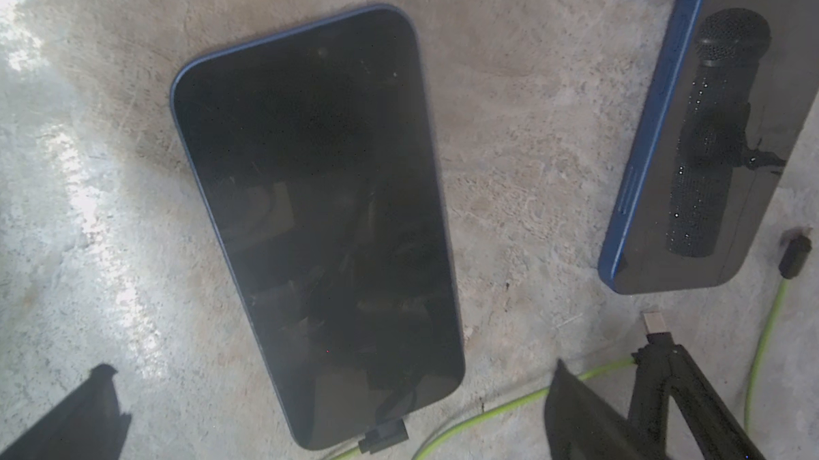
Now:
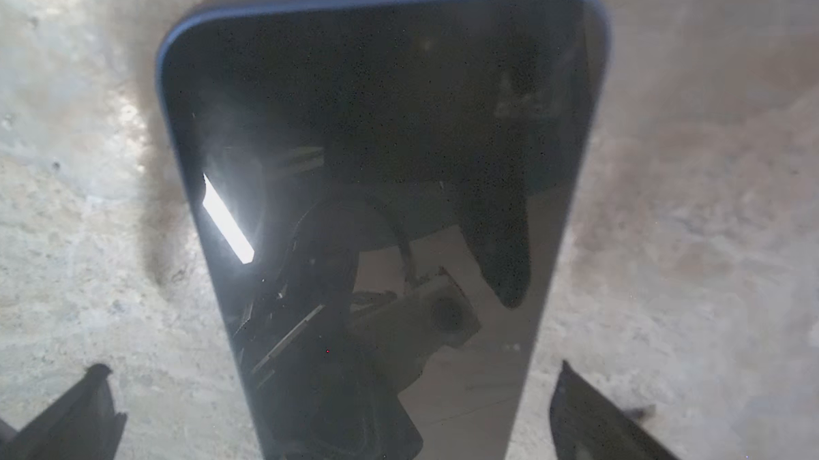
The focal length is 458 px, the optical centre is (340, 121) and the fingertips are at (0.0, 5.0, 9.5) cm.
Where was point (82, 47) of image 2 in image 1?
out of view
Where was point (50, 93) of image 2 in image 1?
out of view
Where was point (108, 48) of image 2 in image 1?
out of view
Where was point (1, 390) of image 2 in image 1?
[464, 166]
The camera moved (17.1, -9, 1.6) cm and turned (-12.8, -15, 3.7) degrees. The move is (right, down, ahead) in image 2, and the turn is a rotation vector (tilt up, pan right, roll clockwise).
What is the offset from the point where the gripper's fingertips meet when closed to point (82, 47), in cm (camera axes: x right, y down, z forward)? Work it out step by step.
Same point in image 1: out of view, so can't triangulate
Depth by eye: about 7.8 cm
Right of the camera = (x - centre x) * depth / focal length = (82 - 340) * 7.8 / 458 = -4.4 cm
Down from the camera = (y - centre y) * depth / focal length = (47 - 121) * 7.8 / 458 = -1.3 cm
Offset = (right, down, depth) - fingertips = (-4.4, -1.3, 7.8) - (0.0, 5.0, 9.5) = (-4.4, -6.3, -1.7) cm
Would closing now pinch that exact spot? no
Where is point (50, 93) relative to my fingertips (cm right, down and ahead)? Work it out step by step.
Same point in image 1: out of view, so can't triangulate
Depth by eye: about 8.2 cm
Right of the camera = (x - centre x) * depth / focal length = (50 - 340) * 8.2 / 458 = -5.2 cm
Down from the camera = (y - centre y) * depth / focal length = (93 - 121) * 8.2 / 458 = -0.5 cm
Offset = (right, down, depth) - fingertips = (-5.2, -0.5, 8.2) - (0.0, 5.0, 9.5) = (-5.2, -5.5, -1.3) cm
Would closing now pinch that exact spot? no
